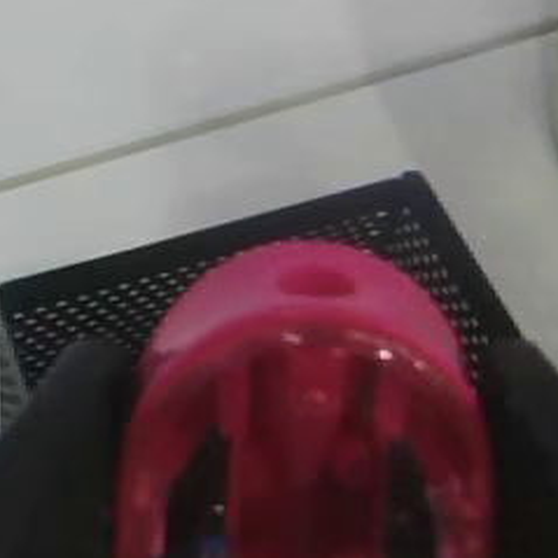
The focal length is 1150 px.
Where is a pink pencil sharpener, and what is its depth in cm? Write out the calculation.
Location: (304, 517)
Endpoints: (122, 457), (489, 457)
Apparent size = 489 - 122 = 367 px
Physical size ≈ 3.3 cm
Depth = focal length × physical size / apparent size = 1150 × 3.3 / 367 = 10.3 cm
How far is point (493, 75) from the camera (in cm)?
35.5
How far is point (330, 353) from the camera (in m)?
0.100
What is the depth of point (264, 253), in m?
0.114
